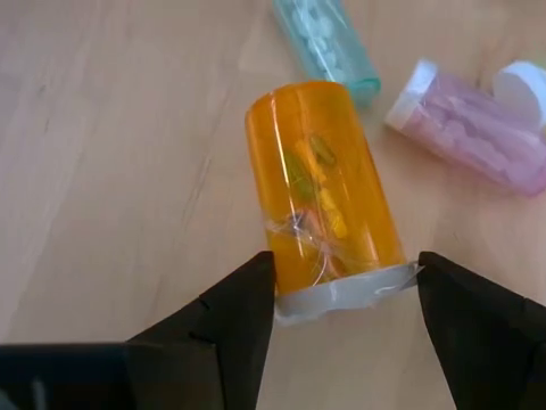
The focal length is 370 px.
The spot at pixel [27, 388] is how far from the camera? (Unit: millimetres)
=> 38 millimetres
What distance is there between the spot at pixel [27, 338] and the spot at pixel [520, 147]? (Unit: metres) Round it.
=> 0.18 metres
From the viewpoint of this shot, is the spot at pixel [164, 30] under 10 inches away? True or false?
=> True
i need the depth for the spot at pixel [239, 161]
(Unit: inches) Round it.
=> 6 inches
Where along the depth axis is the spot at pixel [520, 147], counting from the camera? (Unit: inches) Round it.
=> 5 inches
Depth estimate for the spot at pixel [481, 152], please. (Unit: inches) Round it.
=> 5 inches
